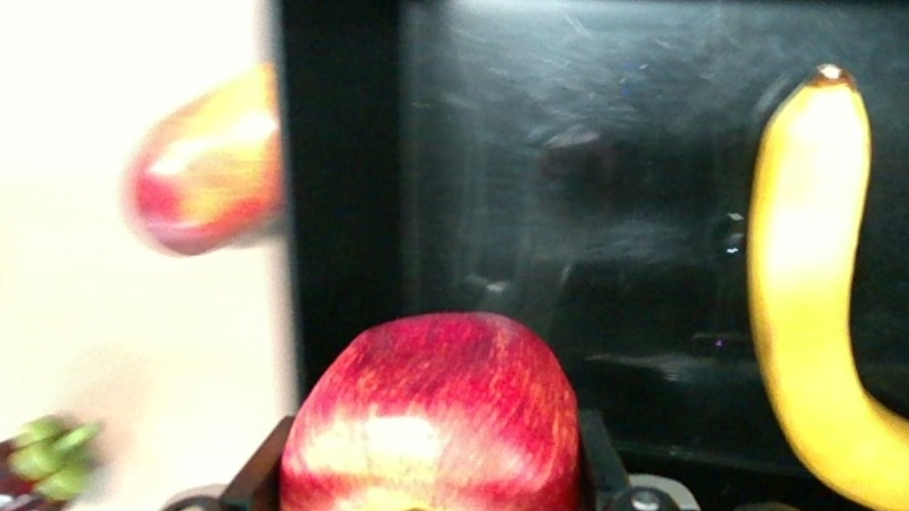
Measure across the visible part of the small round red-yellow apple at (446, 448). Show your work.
True span ≈ 6.1 cm
Edges: (285, 448), (578, 448)
Span in the image = 578 - 285 = 293 px
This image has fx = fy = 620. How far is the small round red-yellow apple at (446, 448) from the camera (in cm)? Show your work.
Distance from the camera = focal length × true span / span in the image = 620 × 6.1 / 293 = 12.9 cm
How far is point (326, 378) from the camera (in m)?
0.137
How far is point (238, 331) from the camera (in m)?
0.344
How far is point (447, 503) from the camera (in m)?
0.117
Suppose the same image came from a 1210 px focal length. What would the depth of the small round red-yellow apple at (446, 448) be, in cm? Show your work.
Distance from the camera = focal length × true span / span in the image = 1210 × 6.1 / 293 = 25.2 cm
